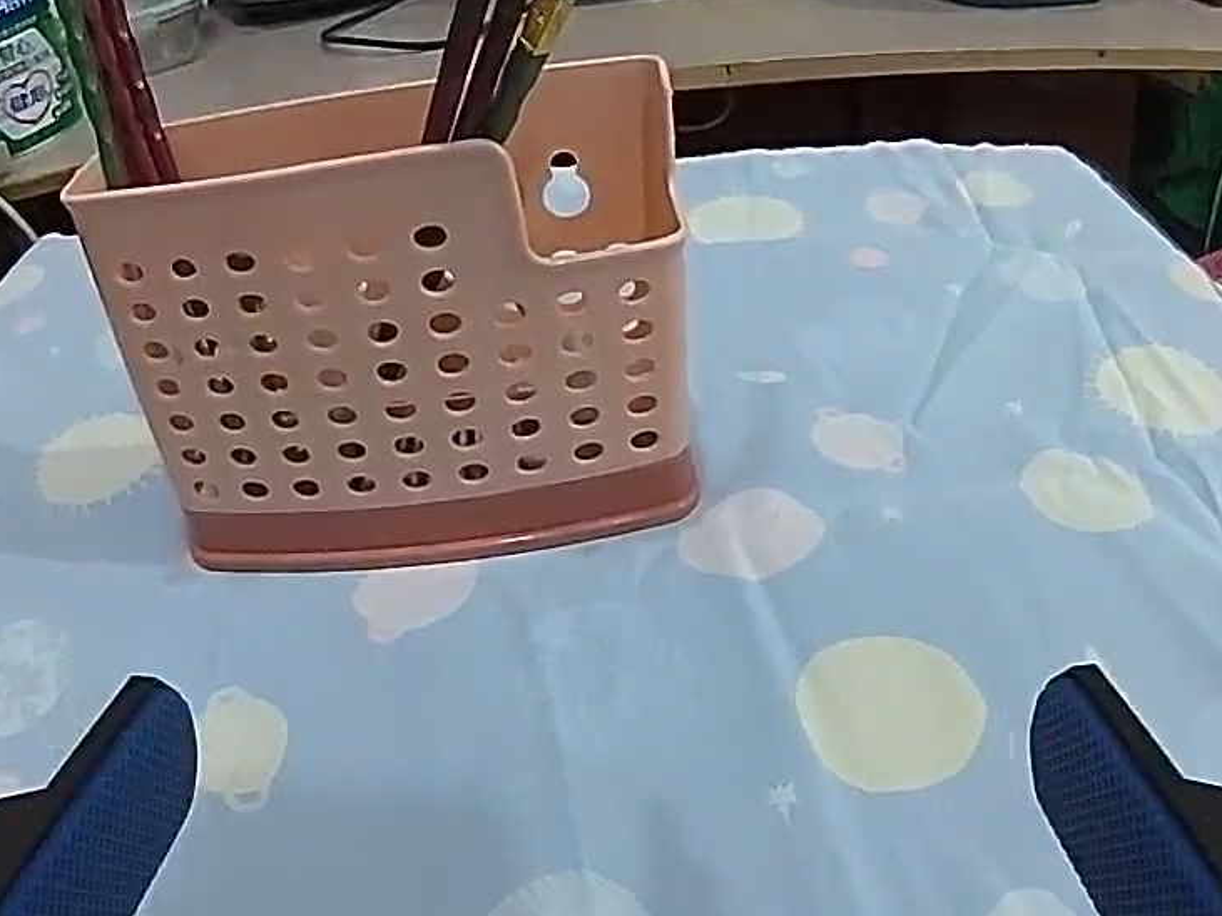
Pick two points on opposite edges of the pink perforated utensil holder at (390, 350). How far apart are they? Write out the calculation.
Actual span ≈ 15.9 cm
Edge pixels: (359, 92), (421, 560)
Span in pixels = √((421 - 359)² + (560 - 92)²) = 472 px
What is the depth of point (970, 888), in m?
0.229
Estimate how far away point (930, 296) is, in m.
0.459
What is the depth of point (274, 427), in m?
0.319
